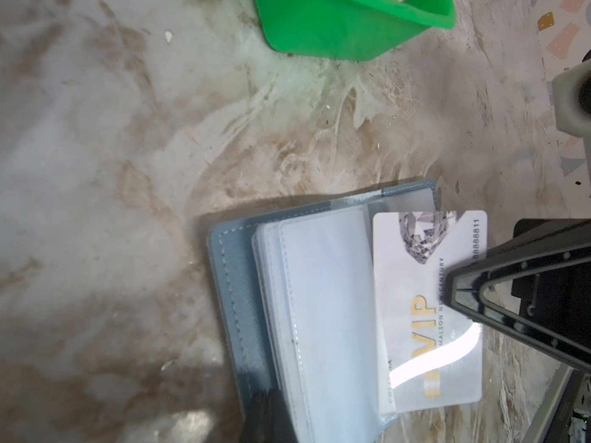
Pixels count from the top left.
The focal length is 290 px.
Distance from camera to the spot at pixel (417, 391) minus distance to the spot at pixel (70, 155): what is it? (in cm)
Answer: 5.5
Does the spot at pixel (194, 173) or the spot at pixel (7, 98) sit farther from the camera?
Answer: spot at pixel (194, 173)
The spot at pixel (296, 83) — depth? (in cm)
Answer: 13.0
